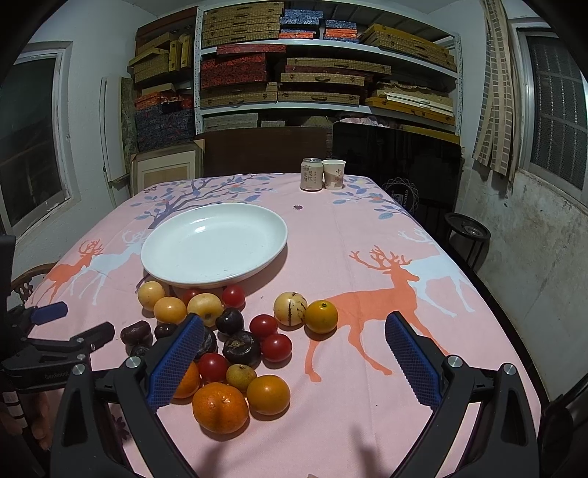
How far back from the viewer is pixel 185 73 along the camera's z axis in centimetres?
121.8

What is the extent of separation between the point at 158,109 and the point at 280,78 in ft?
3.176

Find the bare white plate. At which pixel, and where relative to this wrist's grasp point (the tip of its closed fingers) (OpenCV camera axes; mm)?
(215,250), offset (-138, -37, 243)

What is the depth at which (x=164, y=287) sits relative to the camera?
0.980 ft

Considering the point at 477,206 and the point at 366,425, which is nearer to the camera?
the point at 366,425

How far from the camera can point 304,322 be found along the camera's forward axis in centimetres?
25.8

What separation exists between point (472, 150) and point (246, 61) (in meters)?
1.670

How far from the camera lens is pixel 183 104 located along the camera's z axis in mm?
1355

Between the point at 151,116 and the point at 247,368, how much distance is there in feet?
6.304

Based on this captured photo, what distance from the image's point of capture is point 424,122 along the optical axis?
4.015 feet

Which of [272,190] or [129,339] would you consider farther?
[272,190]

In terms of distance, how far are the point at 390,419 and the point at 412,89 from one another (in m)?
1.872

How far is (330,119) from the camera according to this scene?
1.362 m

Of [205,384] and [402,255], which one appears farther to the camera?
[402,255]

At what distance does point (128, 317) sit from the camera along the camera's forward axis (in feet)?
0.793

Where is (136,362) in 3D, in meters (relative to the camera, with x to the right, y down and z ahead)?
(-0.058, 0.041, 0.060)

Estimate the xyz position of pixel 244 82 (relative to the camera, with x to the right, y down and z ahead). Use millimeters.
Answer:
(-314, -1033, 1080)

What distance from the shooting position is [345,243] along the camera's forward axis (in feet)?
1.327
